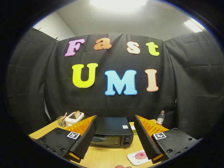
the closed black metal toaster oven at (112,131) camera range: 12.3in.
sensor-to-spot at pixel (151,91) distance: 30.3in.
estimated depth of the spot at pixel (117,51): 32.1in.
